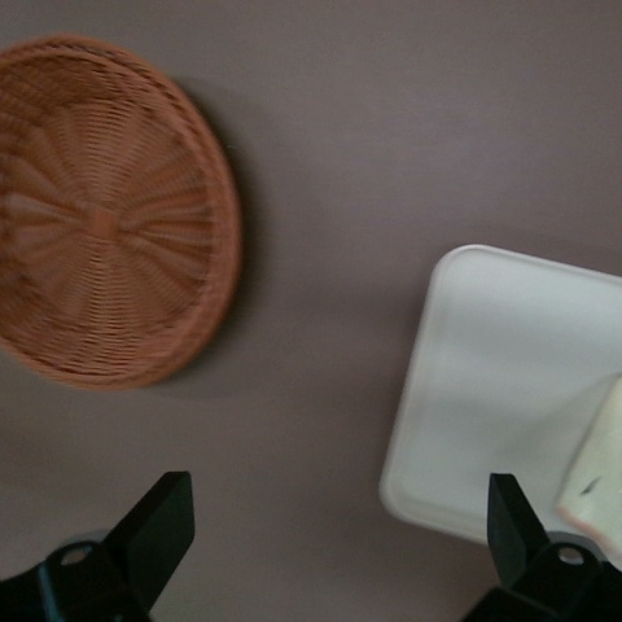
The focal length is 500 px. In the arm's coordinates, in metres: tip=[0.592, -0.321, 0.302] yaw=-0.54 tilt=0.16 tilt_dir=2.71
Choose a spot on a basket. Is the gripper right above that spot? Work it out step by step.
Basket: pixel (103, 210)
Where the gripper would land: (418, 318)
Error right in the picture ~ -0.290 m
Error up in the picture ~ 0.097 m
Picture right, in the arm's axes = (cos(yaw), sin(yaw)) = (cos(-0.54), sin(-0.54)) = (0.858, -0.514)
Picture up, in the arm's axes = (-sin(yaw), cos(yaw)) = (0.514, 0.858)
Move = error right * picture right + error up * picture up = -0.290 * (0.858, -0.514) + 0.097 * (0.514, 0.858) = (-0.199, 0.232) m
Goal = tip + move = (0.592, -0.321) + (-0.199, 0.232) = (0.393, -0.089) m
Distance to move = sqrt((-0.199)**2 + 0.232**2) = 0.306 m
Lined up (within 0.02 m)? 0.306 >= 0.02, so no
